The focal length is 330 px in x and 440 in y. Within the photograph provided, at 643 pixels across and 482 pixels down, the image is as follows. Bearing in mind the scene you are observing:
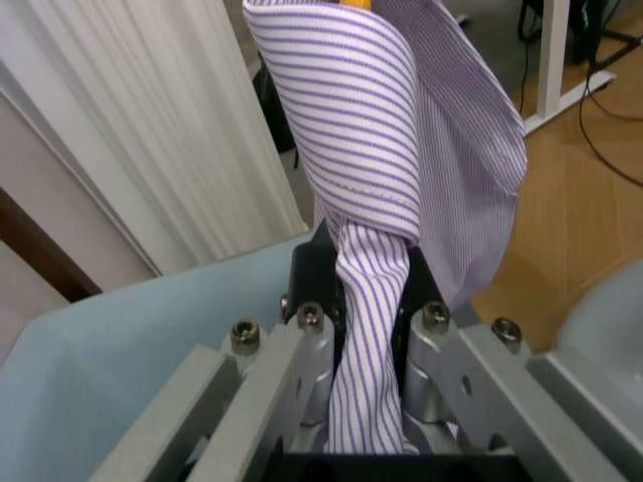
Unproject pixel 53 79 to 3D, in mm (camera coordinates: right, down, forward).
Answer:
(-614, -285, 749)

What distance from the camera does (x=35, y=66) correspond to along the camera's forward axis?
0.726m

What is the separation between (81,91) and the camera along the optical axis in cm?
77.8

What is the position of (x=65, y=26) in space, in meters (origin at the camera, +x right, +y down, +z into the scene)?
(-0.558, -0.359, 0.714)

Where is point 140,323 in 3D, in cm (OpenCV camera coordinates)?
(-30.6, 10.3, 55.7)

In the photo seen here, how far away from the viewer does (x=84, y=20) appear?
2.377 ft

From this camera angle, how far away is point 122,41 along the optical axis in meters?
0.769

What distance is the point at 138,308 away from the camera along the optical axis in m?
0.563

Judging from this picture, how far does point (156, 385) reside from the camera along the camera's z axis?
586 millimetres

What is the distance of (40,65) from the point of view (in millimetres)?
730

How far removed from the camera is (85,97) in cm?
78.6

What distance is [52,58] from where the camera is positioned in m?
0.737
